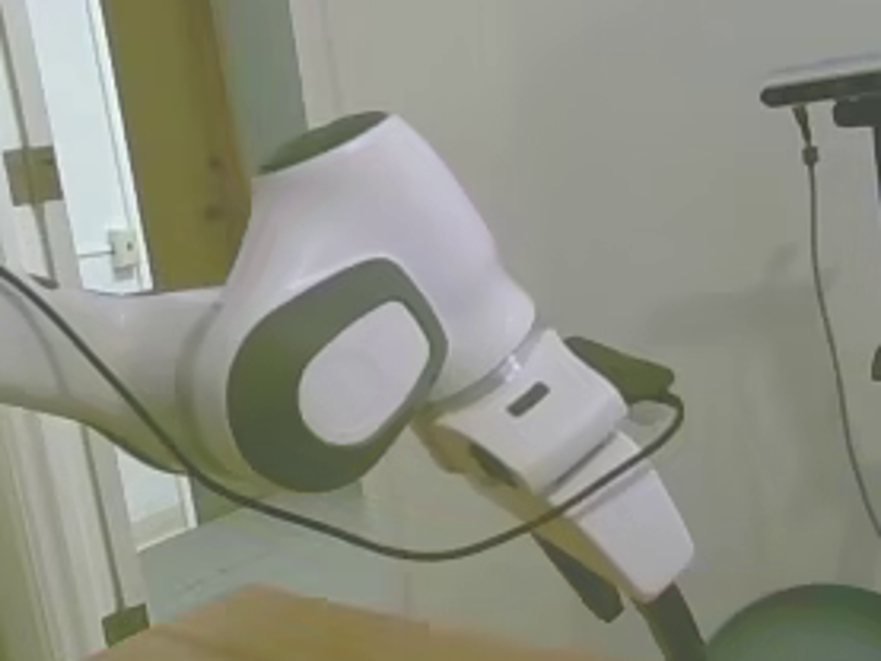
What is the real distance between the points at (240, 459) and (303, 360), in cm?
5.3
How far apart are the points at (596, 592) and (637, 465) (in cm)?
19.3
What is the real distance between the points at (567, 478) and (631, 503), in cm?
3.2
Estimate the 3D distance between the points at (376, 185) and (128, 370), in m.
0.155
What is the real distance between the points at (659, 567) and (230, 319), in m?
0.232
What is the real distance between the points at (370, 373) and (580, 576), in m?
0.263
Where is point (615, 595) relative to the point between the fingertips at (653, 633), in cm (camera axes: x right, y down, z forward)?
-1.7, -1.8, 3.2
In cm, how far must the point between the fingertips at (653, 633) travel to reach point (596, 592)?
4.5
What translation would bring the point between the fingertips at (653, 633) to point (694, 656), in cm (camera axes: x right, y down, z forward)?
1.4, 0.5, -4.7
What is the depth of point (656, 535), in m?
0.589
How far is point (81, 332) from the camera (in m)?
0.595
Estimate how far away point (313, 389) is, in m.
0.528
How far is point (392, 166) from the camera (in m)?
0.557
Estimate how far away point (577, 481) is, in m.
0.580
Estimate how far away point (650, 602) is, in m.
0.650
